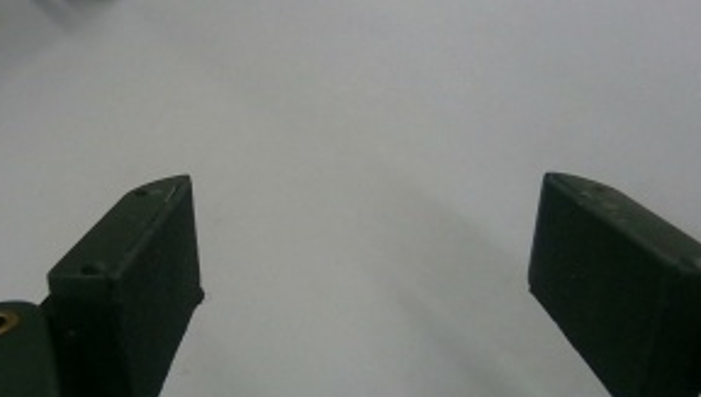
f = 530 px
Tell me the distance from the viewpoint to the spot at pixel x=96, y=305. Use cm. 6.9 cm.
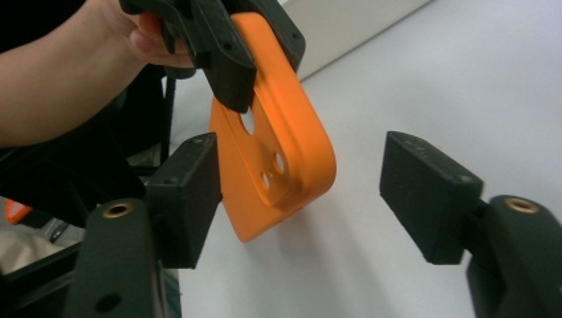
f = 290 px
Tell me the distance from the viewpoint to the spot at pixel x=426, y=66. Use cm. 27.6 cm.
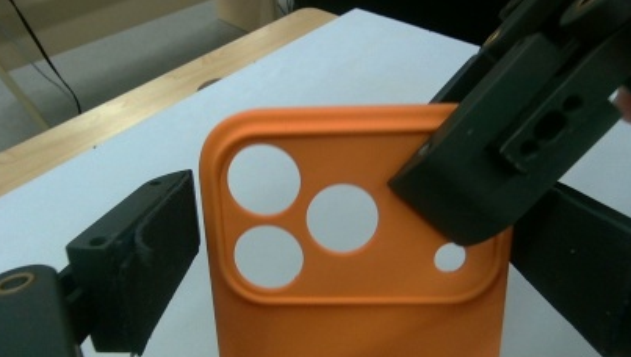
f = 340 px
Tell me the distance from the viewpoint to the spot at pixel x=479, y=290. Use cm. 7.3 cm.
